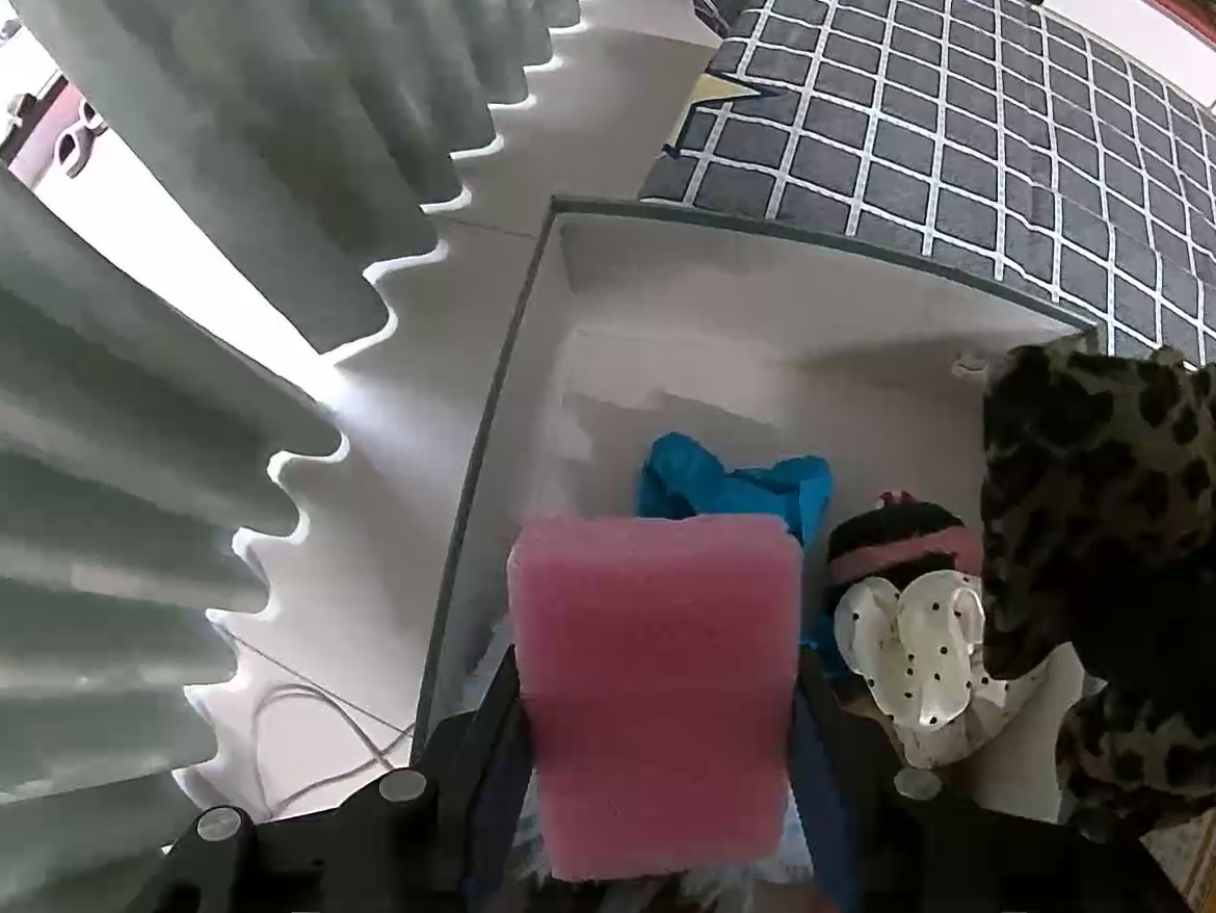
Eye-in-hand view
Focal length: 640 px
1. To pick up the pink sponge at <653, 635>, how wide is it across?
Around 4.3 cm
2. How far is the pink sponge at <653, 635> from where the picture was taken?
Around 9.7 cm
